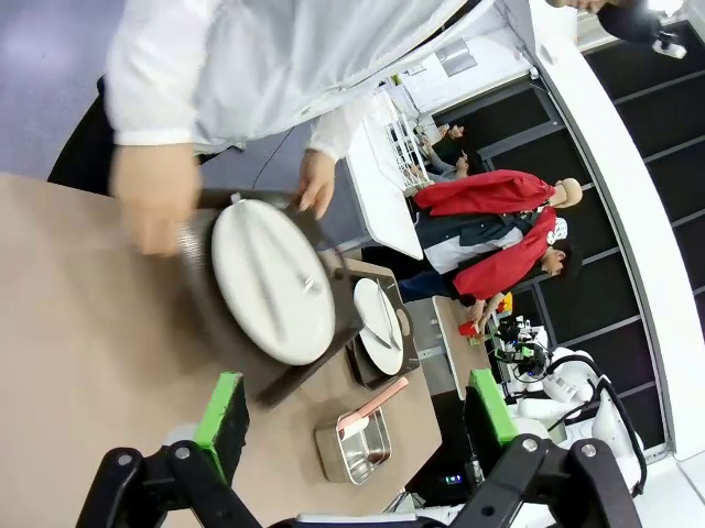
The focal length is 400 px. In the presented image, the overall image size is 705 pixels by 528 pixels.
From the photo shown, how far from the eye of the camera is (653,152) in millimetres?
3238

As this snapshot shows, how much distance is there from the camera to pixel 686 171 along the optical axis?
9.972 feet

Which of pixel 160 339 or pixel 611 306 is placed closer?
pixel 160 339

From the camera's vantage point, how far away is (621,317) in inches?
135.30

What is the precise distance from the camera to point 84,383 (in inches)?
13.52

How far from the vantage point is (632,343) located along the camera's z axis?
335.0 cm

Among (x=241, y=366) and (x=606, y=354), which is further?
(x=606, y=354)

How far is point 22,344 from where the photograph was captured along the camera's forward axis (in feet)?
0.963

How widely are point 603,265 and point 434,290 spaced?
99.92 inches

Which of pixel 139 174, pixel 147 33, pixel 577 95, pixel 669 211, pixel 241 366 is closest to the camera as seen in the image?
pixel 147 33

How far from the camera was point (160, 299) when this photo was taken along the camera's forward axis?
1.575 ft

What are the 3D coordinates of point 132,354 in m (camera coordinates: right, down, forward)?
(-0.255, 0.098, 0.412)

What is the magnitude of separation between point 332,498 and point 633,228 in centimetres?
401.1

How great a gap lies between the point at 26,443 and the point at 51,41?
1.863 m

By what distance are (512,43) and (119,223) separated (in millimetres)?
4656

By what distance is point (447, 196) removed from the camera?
207.6cm

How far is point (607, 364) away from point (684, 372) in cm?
88.2

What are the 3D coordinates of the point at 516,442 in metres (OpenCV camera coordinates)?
(0.046, 0.049, 0.099)

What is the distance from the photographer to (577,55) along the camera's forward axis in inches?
142.70

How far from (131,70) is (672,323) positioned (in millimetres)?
4380

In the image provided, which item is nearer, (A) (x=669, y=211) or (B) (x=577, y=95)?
(A) (x=669, y=211)

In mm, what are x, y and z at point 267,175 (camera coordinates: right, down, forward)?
(-531, -598, 2440)

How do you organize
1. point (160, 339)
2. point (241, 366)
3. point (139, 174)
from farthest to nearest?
point (241, 366) → point (160, 339) → point (139, 174)
